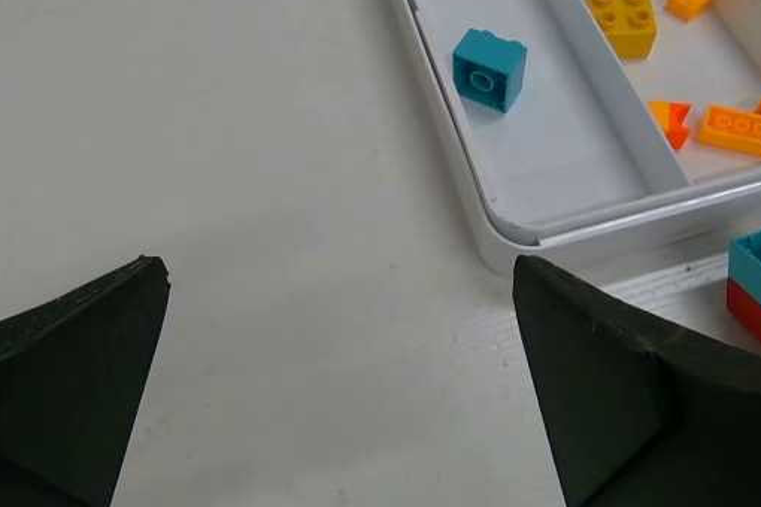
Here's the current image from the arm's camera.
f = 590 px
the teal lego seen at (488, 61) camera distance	282 mm
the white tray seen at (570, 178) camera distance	281 mm
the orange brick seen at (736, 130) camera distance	268 mm
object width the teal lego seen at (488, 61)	36 mm
